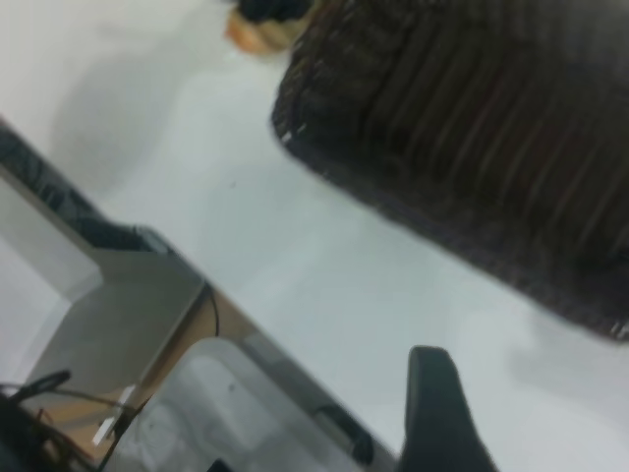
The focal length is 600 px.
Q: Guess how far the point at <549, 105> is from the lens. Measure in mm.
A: Around 451 mm
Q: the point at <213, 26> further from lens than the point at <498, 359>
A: Yes
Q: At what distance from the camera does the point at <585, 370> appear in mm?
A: Around 442 mm
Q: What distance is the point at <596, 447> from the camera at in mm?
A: Around 436 mm
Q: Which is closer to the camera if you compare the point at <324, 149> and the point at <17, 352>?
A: The point at <324, 149>
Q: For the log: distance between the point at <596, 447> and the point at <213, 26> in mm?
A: Around 496 mm
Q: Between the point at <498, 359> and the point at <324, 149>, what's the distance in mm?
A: Around 211 mm
